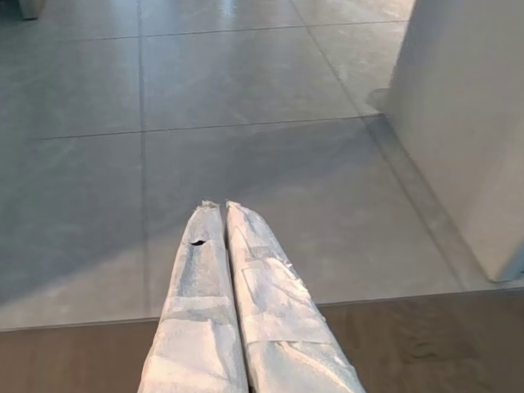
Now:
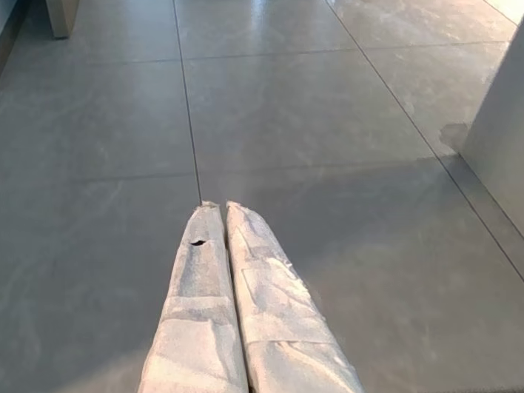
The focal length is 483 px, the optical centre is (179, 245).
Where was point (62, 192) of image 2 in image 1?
[20, 149]
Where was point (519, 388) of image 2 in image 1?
[400, 296]
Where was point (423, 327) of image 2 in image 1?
[325, 251]
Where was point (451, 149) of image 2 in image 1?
[374, 110]
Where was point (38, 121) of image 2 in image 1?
[3, 90]
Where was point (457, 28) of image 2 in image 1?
[398, 7]
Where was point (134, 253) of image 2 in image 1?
[79, 197]
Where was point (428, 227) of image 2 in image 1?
[343, 173]
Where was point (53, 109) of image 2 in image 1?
[18, 80]
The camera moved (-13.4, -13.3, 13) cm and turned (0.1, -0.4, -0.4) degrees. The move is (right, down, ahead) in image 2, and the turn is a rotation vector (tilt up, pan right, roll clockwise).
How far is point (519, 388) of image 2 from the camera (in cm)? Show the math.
Same point in image 1: (400, 296)
Lens distortion: too large to triangulate
Depth by eye ≈ 79.4 cm
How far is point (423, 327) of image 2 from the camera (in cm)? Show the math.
Same point in image 1: (325, 251)
Lens distortion: small
With the camera's turn undone = (325, 251) rotated by (-0.1, 0.4, 0.4) degrees = (329, 253)
Disparity in x = 329 - 423 = -94 px
Pixels from centre = 329 - 179 = 150 px
Depth = (focal length × move right - pixels from centre × move ahead) / disparity = (483 × (-13.4) - 150 × 13) / (-94) = (-6472.2 - 1950) / (-94) = -8422.2 / (-94) = 89.6 cm
